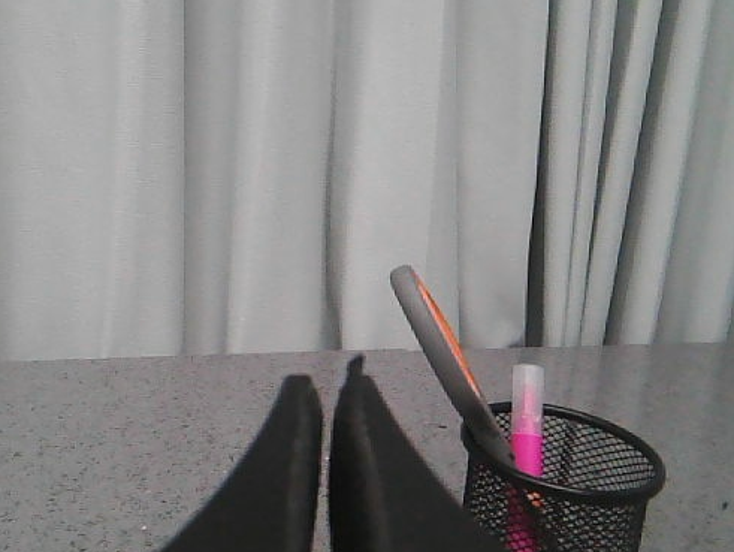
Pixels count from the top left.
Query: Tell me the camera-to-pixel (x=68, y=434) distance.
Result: 49.5 cm.
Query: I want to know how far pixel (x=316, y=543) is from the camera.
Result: 10.1 cm.
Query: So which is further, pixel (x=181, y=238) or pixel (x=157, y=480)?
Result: Pixel (x=181, y=238).
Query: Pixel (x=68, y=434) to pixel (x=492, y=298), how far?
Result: 46.9 cm.
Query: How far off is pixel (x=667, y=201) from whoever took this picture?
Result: 84.1 cm.
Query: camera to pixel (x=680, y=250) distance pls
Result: 89.2 cm.
